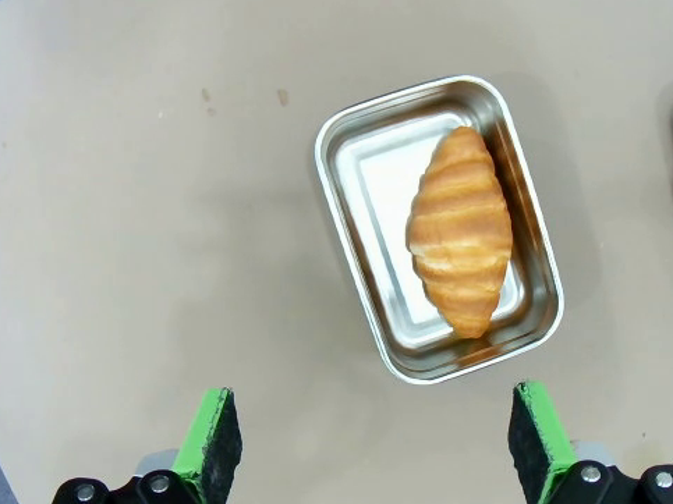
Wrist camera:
**Question:** Could you estimate how far the spot at pixel (59, 173) is from the camera? Tell me briefly.
**Answer:** It's about 0.364 meters away.

**Question:** From where this photo was taken, how far away is the spot at pixel (60, 272)? Tell me briefly.
**Answer:** I'd say 0.371 meters.

**Question:** Tell me which of the spot at pixel (597, 215) and the spot at pixel (546, 455) sits nearer to the lens. Tell me briefly.
**Answer:** It looks like the spot at pixel (546, 455) is nearer.

**Question:** Between the spot at pixel (17, 460) and the open container near (368, 277), what's the distance? Tell me briefly.
**Answer:** Just about 0.379 meters.

**Question:** what is distance of the open container near (368, 277) to the camera
Tell me briefly.
**Answer:** Its depth is about 0.363 meters.

**Question:** depth of the spot at pixel (17, 460)
Tell me briefly.
**Answer:** 0.390 meters from the camera.

**Question:** distance from camera to the spot at pixel (24, 201)? Tell me briefly.
**Answer:** I'd say 0.366 meters.

**Question:** Looking at this photo, what's the depth of the spot at pixel (470, 18)? Tell me briefly.
**Answer:** 0.347 meters from the camera.

